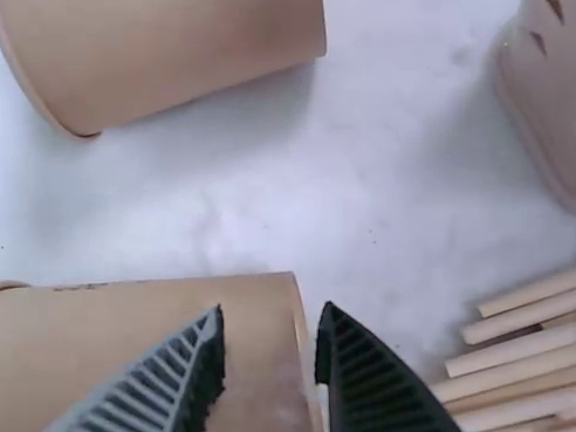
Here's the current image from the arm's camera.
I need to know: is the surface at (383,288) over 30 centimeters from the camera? No
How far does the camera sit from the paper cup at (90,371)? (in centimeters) 12.2 centimeters or so.
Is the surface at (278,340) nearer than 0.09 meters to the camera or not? No
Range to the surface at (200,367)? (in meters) Approximately 0.108 meters.
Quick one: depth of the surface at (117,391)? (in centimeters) The depth is 9.6 centimeters.
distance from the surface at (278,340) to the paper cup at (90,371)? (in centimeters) Estimated: 4.5 centimeters.
